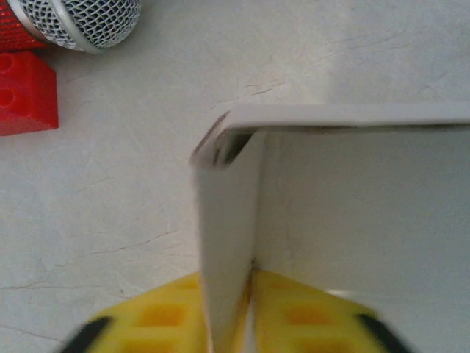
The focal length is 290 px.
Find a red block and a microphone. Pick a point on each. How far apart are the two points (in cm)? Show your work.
Red block: pixel (28, 84), depth ≈ 13.0 cm
Microphone: pixel (90, 26), depth ≈ 11.8 cm
Gap in the image plane ≈ 4.0 cm
Depth gap = 13.0 − 11.8 = 1.2 cm
Straight-line distance = √(gap in the image plane² + depth gap²) = √(4.0² + 1.2²) = 4.2 cm
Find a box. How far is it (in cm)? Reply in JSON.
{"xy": [343, 198], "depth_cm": 13.0}
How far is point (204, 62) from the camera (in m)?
0.147
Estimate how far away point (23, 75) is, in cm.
13.0
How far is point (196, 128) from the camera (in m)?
0.143
